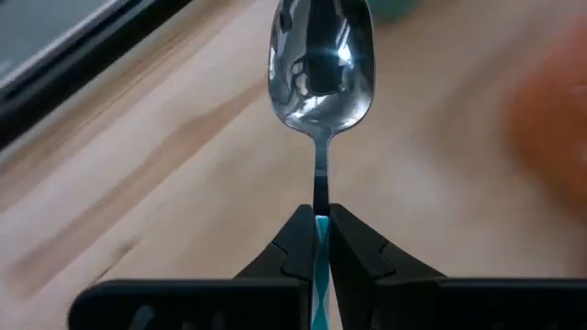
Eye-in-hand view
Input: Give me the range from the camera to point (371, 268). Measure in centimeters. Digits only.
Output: 6.2
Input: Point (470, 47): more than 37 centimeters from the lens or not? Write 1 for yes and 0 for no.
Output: 0
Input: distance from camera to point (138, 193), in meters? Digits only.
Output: 0.195
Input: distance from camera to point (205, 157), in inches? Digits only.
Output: 7.9
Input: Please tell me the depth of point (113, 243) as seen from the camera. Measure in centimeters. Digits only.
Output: 18.9
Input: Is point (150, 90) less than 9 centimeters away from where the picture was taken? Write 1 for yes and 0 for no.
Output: 0
